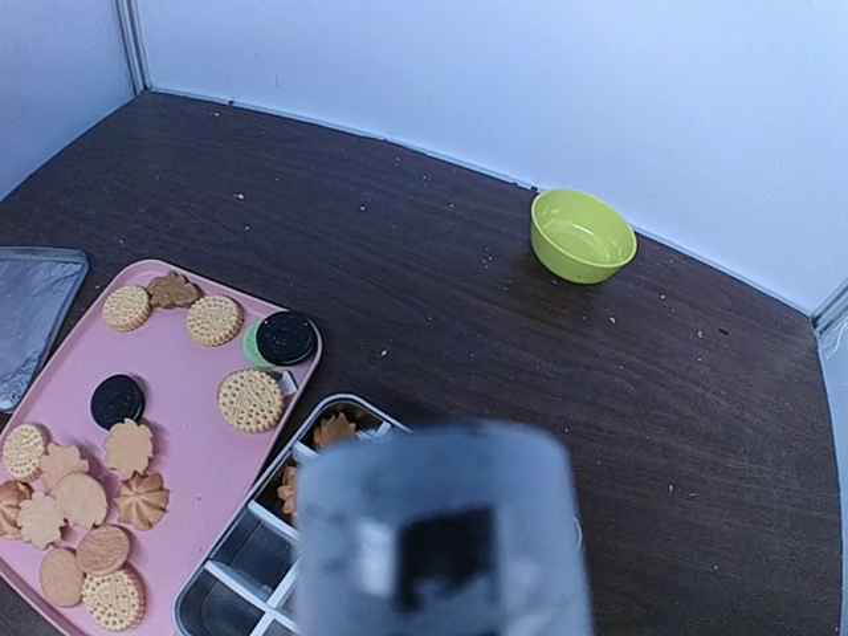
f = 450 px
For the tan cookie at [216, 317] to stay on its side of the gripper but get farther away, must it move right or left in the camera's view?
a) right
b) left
b
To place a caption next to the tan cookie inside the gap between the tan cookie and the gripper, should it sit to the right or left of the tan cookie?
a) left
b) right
b
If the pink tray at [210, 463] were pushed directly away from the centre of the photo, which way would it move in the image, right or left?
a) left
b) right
a
